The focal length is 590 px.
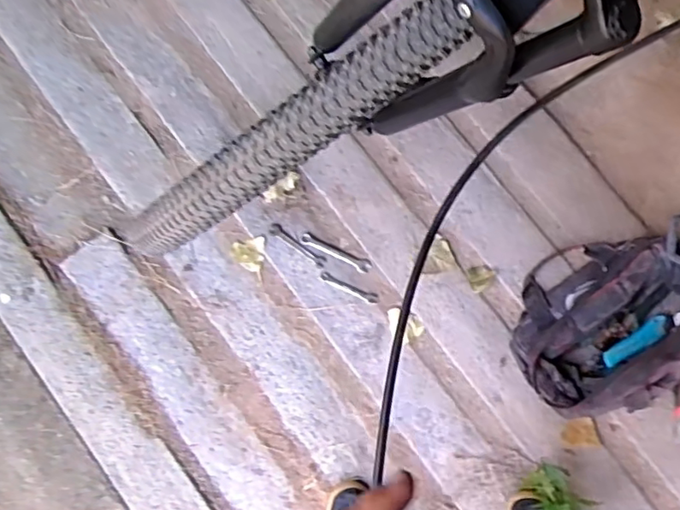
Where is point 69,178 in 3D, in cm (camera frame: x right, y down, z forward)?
(-48.0, -13.6, 105.1)

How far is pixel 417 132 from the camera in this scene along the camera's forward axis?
1056 mm

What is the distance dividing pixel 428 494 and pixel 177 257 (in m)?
0.602

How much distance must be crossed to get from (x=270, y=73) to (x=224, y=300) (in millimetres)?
421

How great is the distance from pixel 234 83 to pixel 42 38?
1.134 ft

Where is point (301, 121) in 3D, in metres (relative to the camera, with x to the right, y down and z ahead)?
(-0.031, -0.106, 0.472)

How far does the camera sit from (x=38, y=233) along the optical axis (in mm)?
1036

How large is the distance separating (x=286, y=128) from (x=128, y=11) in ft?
2.536

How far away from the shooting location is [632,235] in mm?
1031

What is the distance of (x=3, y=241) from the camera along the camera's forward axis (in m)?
1.023

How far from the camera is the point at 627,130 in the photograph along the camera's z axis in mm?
1082

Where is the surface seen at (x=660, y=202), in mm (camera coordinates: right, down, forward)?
(572, -94, 1051)

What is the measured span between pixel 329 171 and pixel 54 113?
19.71 inches

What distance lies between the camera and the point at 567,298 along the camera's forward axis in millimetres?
1000

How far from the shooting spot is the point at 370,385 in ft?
3.385

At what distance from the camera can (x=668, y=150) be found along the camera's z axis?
1082mm

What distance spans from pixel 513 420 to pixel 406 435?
0.609 ft

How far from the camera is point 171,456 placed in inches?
40.68
